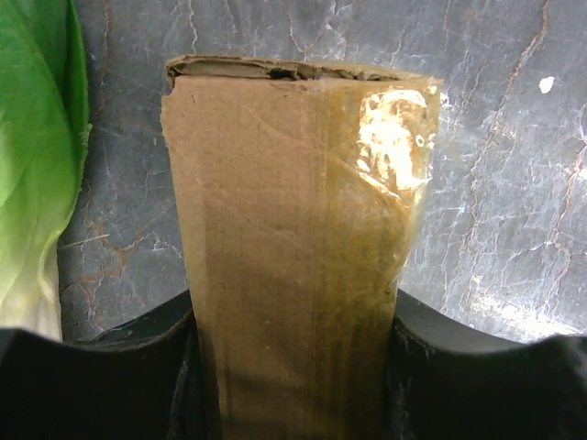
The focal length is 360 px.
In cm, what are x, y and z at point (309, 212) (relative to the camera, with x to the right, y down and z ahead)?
(0.2, -0.2, 7.4)

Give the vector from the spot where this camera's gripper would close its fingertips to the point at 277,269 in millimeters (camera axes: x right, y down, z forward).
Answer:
(-2, -9, -71)

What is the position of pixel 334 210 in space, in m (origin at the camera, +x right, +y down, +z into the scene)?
(0.007, -0.002, 0.074)

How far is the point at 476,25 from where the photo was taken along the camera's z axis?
0.15 metres

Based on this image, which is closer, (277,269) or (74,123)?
(277,269)

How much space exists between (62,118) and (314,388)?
11.1cm

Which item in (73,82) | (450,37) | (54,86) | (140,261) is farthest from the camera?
(140,261)

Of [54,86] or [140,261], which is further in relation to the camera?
[140,261]

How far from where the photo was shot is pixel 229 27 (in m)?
0.15

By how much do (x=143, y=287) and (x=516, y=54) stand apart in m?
0.21

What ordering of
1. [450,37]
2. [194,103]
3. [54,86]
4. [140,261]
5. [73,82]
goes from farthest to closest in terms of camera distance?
[140,261] → [450,37] → [73,82] → [54,86] → [194,103]

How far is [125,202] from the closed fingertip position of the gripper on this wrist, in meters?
0.09

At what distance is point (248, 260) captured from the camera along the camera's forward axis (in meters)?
0.08

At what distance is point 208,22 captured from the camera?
0.481ft

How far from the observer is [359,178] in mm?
72

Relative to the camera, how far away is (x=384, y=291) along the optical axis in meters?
0.08

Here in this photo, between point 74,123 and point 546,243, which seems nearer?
point 74,123

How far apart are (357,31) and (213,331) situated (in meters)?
0.13

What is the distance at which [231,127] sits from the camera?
0.231ft

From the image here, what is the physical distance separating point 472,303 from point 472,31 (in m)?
0.13

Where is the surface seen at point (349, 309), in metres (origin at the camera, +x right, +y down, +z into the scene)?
(0.011, 0.020, 0.081)

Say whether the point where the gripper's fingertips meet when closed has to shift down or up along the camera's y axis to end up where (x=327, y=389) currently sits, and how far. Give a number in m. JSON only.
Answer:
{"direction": "down", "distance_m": 0.022}

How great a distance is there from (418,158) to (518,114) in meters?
0.12

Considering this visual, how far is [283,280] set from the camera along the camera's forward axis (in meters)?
0.08

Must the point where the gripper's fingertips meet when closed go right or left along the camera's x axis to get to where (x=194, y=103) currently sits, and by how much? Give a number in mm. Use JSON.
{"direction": "left", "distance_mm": 18}

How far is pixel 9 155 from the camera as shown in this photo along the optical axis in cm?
10.9

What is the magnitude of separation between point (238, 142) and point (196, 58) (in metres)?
0.02
